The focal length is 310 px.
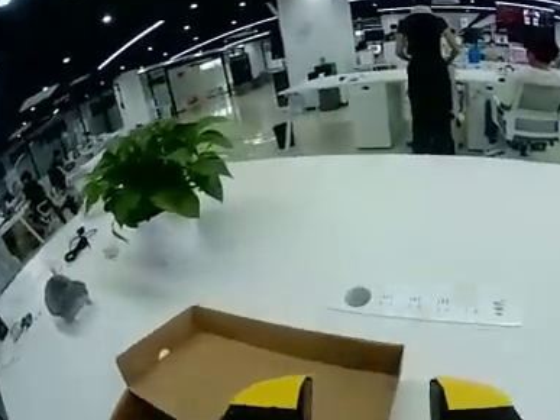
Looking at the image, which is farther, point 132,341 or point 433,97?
point 433,97

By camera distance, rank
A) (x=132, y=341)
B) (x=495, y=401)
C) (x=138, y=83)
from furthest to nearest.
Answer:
(x=138, y=83) → (x=132, y=341) → (x=495, y=401)

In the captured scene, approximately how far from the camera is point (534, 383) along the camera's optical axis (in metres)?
0.21

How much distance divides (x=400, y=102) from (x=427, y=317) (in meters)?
3.01

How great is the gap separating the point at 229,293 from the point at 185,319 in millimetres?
143

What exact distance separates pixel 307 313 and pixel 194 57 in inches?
264.43

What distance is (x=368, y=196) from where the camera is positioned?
688 mm

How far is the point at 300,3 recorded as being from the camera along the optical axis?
447.3 centimetres

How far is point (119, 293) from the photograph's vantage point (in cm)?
63.9

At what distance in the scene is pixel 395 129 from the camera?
116.31 inches

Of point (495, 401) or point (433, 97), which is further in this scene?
point (433, 97)

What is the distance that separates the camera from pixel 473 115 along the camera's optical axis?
2.31m

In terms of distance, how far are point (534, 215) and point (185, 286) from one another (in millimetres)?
730

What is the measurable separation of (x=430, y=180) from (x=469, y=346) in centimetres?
48.3

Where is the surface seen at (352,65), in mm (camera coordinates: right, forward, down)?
(1116, 4832, -2555)

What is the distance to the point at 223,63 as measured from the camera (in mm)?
5808

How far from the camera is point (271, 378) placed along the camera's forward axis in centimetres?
30.6

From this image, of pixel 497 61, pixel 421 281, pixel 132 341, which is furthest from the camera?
pixel 497 61

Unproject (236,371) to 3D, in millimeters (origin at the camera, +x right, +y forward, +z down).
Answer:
(-60, 321, 184)

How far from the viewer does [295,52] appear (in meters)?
4.96

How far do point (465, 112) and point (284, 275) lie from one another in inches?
105.95

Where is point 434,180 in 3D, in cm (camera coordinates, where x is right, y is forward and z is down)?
(37.6, 68.0, -8.0)

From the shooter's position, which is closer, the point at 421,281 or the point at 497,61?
the point at 421,281
